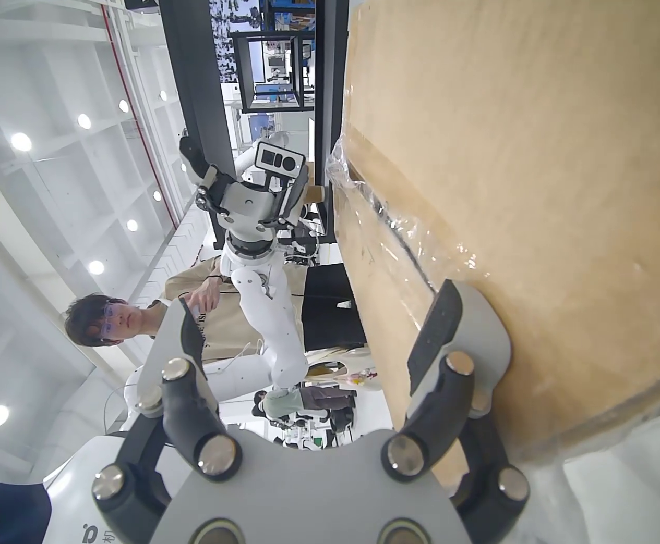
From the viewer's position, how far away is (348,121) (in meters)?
0.262

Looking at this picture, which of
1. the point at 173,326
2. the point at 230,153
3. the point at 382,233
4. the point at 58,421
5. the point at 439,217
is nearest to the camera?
the point at 173,326

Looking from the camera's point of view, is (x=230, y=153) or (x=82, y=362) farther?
(x=82, y=362)

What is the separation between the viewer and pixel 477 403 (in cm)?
7.4

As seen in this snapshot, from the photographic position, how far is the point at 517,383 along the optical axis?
80 mm

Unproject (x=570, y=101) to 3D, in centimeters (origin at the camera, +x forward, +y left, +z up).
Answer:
(5.9, -6.2, 4.4)

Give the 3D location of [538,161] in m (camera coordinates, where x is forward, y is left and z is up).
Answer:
(0.071, -0.061, 0.032)

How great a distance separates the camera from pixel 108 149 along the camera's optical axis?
4064mm

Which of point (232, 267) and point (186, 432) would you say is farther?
point (232, 267)

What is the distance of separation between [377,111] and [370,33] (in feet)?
0.202

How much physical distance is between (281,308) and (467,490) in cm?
44.4

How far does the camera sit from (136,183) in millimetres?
4627

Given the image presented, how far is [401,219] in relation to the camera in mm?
152

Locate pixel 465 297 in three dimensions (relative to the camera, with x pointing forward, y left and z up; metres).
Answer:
(0.088, -0.046, -0.010)

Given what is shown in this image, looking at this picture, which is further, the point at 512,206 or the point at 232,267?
the point at 232,267

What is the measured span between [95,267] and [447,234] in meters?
5.348

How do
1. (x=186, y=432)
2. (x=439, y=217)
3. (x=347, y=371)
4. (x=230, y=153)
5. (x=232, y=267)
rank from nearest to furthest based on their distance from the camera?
(x=186, y=432) < (x=439, y=217) < (x=232, y=267) < (x=230, y=153) < (x=347, y=371)

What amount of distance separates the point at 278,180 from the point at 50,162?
4895 mm

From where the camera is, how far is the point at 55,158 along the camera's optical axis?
3181 mm

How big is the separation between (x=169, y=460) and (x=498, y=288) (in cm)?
46.3

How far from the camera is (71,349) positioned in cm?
355.2

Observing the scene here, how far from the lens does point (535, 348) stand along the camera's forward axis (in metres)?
0.074

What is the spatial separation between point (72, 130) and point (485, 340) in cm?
559.4
